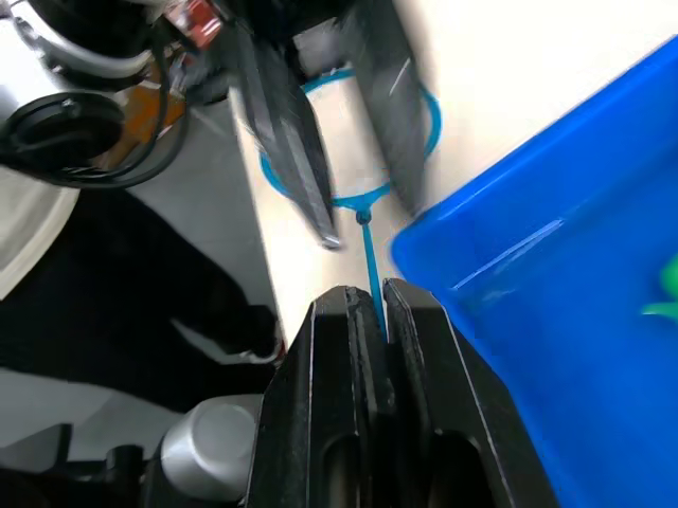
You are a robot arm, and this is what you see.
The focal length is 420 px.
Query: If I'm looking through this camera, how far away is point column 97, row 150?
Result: Point column 97, row 150 lies at roughly 9.8in from the camera.
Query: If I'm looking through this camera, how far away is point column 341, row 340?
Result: Point column 341, row 340 lies at roughly 2.7in from the camera.
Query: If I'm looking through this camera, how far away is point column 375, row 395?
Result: Point column 375, row 395 lies at roughly 2.5in from the camera.
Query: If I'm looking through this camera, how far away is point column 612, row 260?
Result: Point column 612, row 260 lies at roughly 8.0in from the camera.
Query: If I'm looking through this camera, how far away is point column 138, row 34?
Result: Point column 138, row 34 lies at roughly 8.7in from the camera.
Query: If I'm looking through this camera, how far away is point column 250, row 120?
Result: Point column 250, row 120 lies at roughly 4.4in from the camera.
